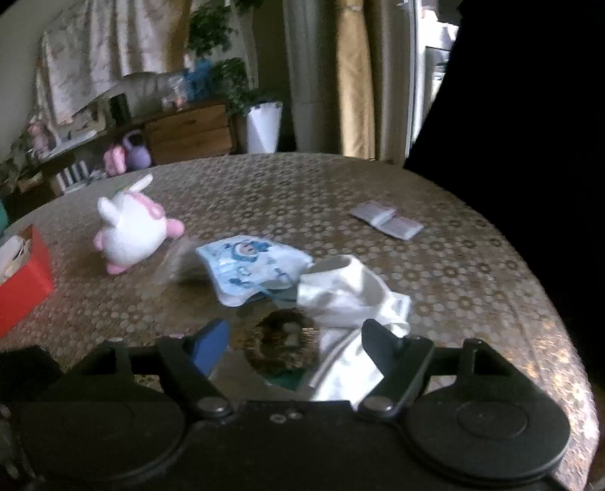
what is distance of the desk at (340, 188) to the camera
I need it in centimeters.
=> 43.8
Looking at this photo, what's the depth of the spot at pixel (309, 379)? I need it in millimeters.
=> 177
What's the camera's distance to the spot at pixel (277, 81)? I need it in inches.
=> 60.2
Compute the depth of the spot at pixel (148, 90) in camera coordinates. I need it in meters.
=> 1.503
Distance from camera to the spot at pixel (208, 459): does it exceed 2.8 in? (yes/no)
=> No
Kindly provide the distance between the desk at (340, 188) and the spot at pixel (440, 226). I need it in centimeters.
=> 16.9
